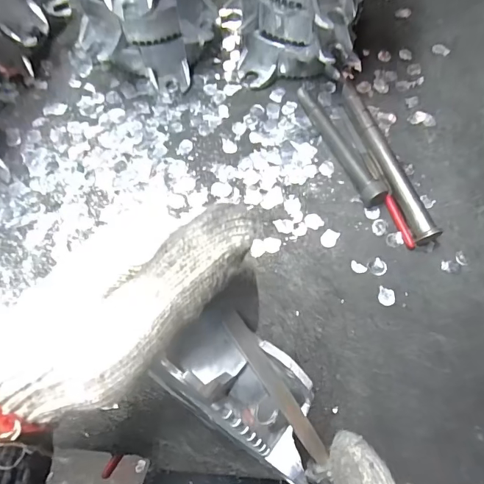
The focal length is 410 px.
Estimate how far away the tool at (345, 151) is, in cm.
40.6
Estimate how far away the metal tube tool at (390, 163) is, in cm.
40.1
